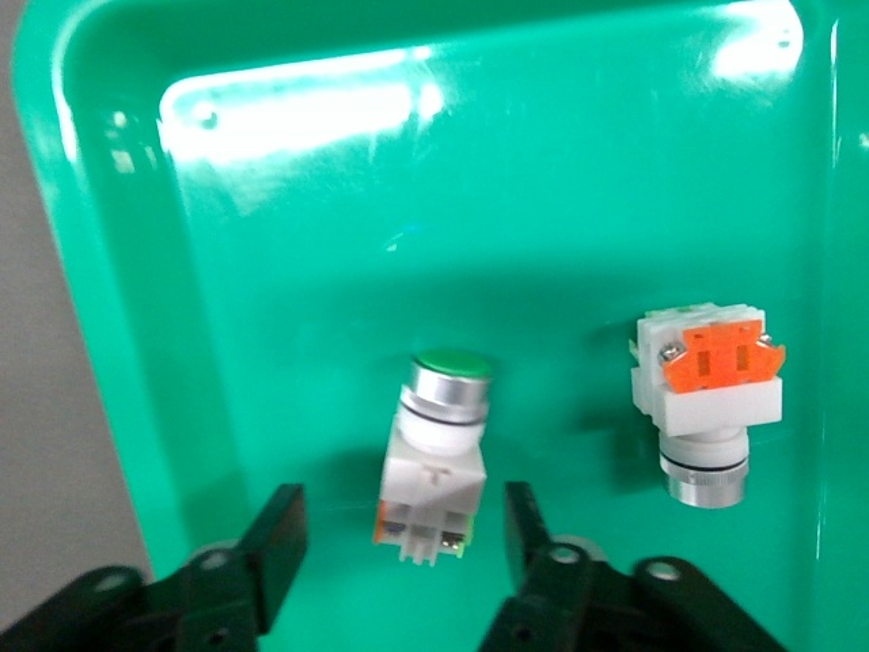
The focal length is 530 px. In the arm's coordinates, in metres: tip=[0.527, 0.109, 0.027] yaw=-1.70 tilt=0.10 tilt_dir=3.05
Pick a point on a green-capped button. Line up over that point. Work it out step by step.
Green-capped button: at (435, 455)
Spot straight below the gripper: (405, 530)
Gap right in the image ≈ 0.010 m
Gap up in the image ≈ 0.025 m
Image right, in the arm's axes = (cos(yaw), sin(yaw)) = (cos(-1.70), sin(-1.70)) = (-0.129, -0.992)
Image up, in the arm's axes = (-sin(yaw), cos(yaw)) = (0.992, -0.129)
Move = gap right × image right + gap up × image up = 0.010 × (-0.129, -0.992) + 0.025 × (0.992, -0.129) = (0.024, -0.013) m
Goal = tip + move = (0.527, 0.109) + (0.024, -0.013) = (0.551, 0.096) m
Length of the move = √(0.024² + (-0.013)²) = 0.027 m
Lined up already (within 0.02 m)? 0.027 ≥ 0.02, so no
